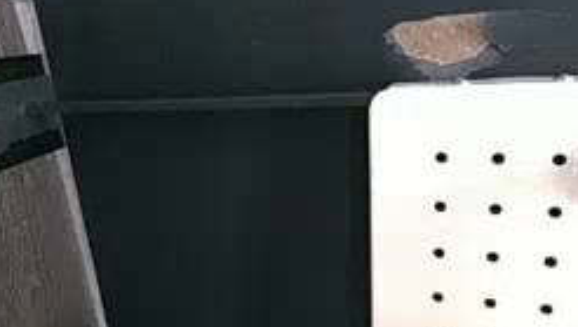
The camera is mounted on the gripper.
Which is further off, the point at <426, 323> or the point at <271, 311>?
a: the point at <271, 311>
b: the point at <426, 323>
a
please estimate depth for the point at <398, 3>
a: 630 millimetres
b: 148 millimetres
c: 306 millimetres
c
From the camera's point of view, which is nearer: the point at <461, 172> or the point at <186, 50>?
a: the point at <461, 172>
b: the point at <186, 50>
a
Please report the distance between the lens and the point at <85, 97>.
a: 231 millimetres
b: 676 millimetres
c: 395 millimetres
c
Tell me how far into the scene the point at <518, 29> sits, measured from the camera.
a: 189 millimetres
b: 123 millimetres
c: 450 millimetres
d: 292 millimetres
d
